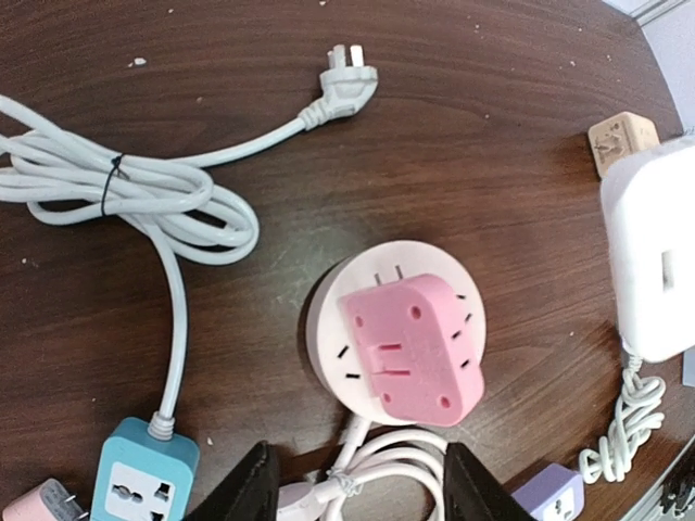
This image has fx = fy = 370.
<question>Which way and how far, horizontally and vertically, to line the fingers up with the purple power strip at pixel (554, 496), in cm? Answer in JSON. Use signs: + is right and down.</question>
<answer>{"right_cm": 15.1, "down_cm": 16.2}</answer>
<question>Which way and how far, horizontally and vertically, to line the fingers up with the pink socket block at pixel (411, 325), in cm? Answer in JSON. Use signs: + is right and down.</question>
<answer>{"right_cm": 2.0, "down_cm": -0.8}</answer>
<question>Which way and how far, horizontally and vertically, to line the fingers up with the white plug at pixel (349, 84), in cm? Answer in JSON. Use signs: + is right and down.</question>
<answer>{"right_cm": -0.7, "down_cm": -10.7}</answer>
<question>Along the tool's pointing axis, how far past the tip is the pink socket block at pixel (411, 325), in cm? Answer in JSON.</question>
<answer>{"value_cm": 5.9}</answer>
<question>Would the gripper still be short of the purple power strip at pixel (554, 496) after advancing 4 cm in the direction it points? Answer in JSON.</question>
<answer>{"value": true}</answer>
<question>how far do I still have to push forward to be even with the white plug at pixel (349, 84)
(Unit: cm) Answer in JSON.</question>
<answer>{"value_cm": 16.1}</answer>
